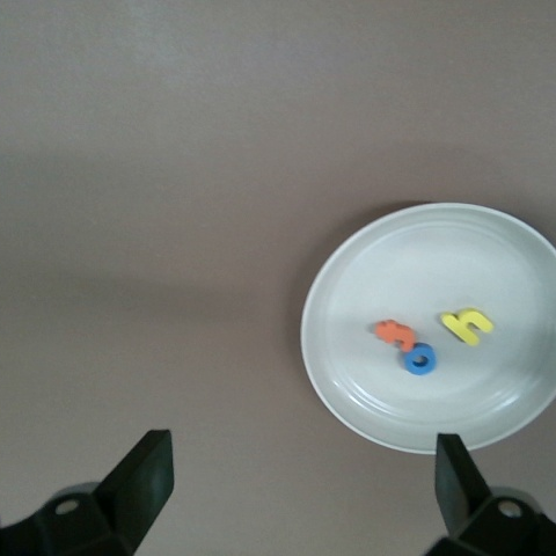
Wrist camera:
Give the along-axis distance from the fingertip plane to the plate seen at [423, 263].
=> About 16.4 cm.
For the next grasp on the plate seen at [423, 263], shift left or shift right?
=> That's right.
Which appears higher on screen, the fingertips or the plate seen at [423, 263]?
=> In the image, the plate seen at [423, 263] appears higher than the fingertips.
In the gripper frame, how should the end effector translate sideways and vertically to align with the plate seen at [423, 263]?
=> Go 7.4 cm to the right and 5.3 cm up.
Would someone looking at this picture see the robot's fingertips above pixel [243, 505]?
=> Yes.
